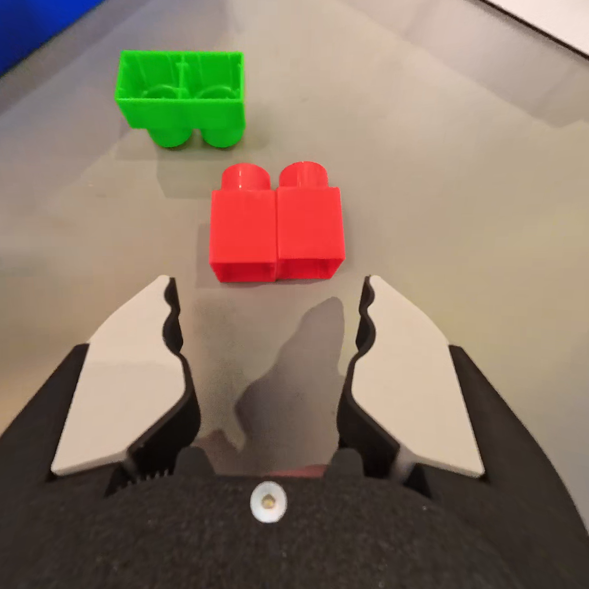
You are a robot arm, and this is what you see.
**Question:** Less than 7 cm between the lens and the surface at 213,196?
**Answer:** No

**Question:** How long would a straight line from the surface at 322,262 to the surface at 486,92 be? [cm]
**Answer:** 17.9 cm

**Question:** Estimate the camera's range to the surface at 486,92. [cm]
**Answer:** 21.1 cm

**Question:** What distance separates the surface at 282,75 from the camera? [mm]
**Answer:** 202 mm

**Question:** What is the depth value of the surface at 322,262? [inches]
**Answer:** 5.8 in

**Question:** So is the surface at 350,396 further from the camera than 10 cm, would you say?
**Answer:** No

